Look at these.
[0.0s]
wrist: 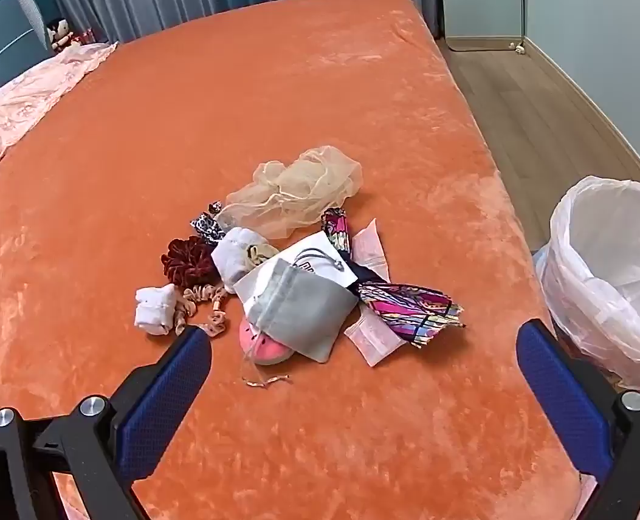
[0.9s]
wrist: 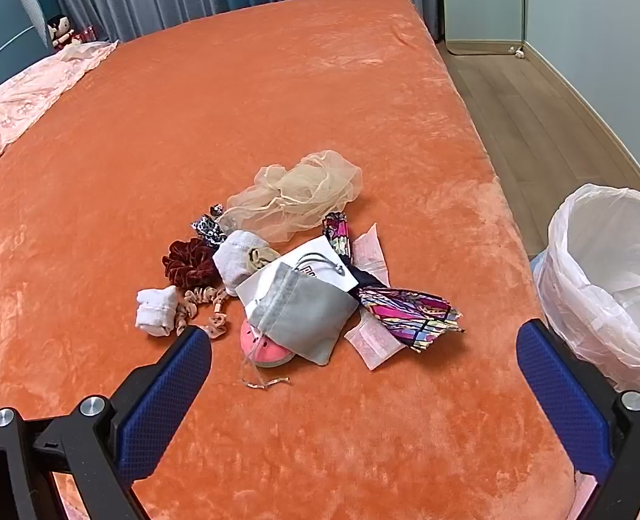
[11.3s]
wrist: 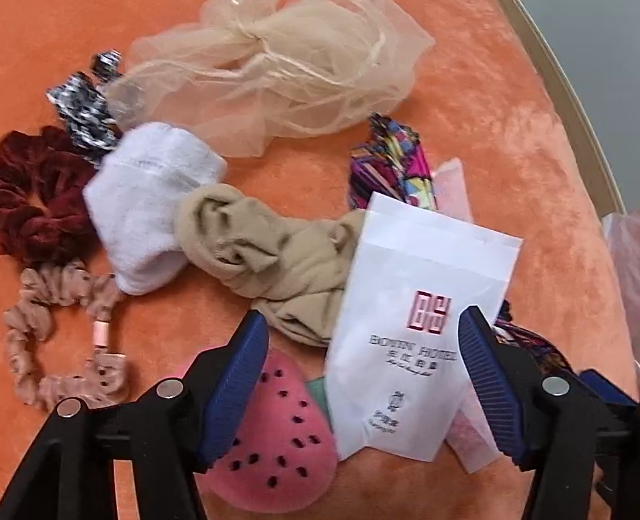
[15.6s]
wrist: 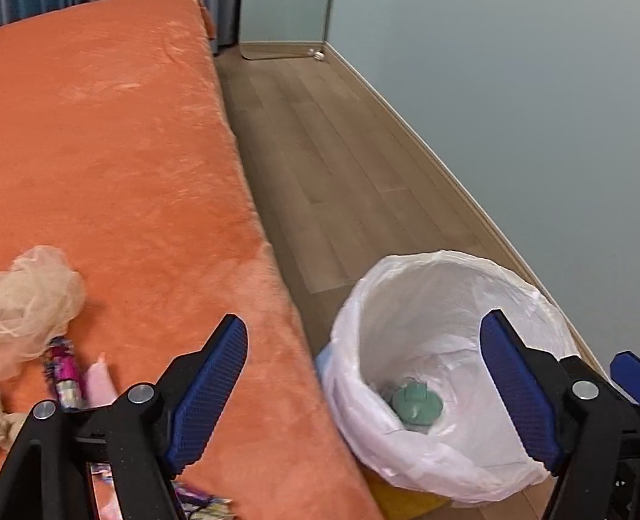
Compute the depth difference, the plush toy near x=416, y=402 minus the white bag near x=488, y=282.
112 mm.
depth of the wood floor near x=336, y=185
1227 mm.
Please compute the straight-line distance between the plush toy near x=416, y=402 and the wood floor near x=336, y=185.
857 mm.
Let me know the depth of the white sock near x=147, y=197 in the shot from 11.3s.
138 mm.
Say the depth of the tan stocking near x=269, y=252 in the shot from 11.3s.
131 mm.
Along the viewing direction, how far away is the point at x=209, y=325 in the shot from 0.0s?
393 mm.
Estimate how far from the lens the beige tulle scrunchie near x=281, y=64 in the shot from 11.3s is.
165 mm.
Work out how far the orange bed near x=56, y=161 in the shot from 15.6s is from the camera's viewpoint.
441 mm.
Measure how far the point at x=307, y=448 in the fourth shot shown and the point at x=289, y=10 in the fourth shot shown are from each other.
2056 mm.
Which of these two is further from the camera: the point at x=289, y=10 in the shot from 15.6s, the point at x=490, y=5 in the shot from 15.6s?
The point at x=289, y=10 in the shot from 15.6s.
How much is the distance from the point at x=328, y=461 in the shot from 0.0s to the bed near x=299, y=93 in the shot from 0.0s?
654 mm.
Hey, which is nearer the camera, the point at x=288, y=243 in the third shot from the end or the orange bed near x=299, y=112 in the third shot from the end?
The point at x=288, y=243 in the third shot from the end.
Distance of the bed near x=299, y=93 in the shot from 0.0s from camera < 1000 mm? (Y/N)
Y.
